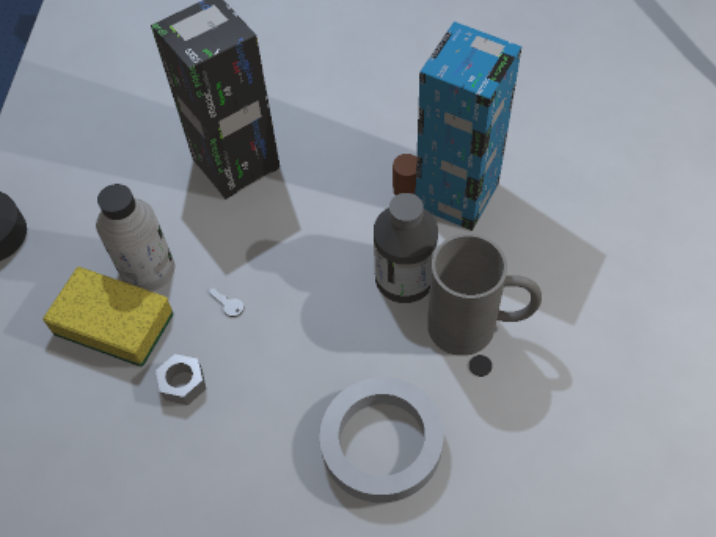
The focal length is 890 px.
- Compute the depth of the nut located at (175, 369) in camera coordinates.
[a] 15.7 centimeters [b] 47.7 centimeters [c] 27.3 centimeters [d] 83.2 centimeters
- d
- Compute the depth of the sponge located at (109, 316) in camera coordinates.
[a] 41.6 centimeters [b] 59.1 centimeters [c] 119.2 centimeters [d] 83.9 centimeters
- d
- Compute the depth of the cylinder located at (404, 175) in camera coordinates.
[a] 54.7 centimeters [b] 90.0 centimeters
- b
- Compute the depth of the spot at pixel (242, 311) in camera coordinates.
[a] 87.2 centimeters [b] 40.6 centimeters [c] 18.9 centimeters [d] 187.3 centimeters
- a
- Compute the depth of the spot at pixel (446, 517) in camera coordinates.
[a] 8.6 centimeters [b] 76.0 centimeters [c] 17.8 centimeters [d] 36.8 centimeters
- b
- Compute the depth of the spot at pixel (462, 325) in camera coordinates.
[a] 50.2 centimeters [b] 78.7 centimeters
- b
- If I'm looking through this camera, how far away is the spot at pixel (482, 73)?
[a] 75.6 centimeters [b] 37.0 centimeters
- a
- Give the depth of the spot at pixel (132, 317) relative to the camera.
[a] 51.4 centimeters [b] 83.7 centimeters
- b
